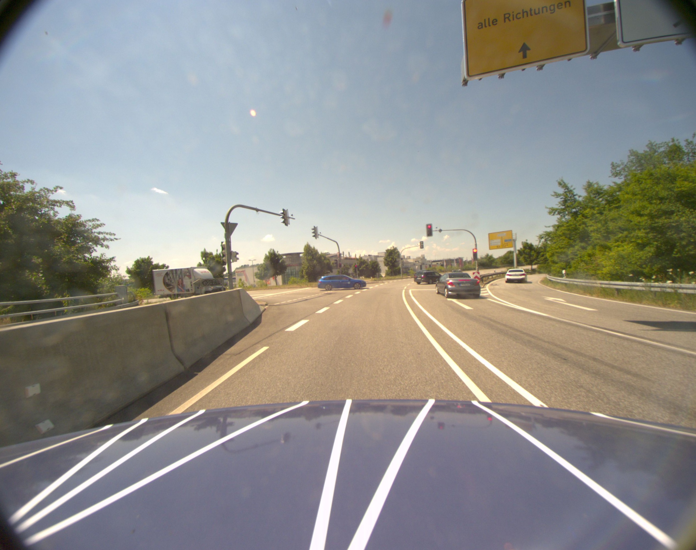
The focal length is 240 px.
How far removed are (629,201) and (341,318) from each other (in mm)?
16890

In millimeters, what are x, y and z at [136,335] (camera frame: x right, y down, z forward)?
(-3035, 826, 3480)

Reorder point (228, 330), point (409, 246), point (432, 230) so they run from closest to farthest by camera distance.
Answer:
1. point (228, 330)
2. point (432, 230)
3. point (409, 246)

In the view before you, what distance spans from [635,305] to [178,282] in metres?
32.8

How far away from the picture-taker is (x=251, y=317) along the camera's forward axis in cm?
851

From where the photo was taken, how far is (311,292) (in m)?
22.7

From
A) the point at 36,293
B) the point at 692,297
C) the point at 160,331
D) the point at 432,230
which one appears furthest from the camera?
the point at 432,230

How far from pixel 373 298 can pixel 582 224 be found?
22921 millimetres

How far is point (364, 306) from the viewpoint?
11.7m

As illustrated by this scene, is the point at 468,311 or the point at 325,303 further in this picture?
the point at 325,303

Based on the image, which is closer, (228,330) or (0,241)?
(228,330)

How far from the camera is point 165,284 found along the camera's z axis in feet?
82.7

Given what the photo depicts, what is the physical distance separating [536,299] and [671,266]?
6.50 m

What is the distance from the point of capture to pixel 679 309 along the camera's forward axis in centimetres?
851

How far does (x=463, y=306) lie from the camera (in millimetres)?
10782

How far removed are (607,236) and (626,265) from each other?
8.89 metres

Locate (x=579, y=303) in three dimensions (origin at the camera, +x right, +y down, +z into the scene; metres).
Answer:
(10.13, 1.14, 10.74)

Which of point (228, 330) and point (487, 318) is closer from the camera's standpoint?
point (228, 330)

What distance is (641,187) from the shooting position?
12.0 m

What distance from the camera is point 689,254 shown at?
10603 millimetres

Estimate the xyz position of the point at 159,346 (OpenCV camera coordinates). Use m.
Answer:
(-2.98, 1.07, 3.84)

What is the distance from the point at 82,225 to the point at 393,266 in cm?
6672

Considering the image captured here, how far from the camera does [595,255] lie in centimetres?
1830
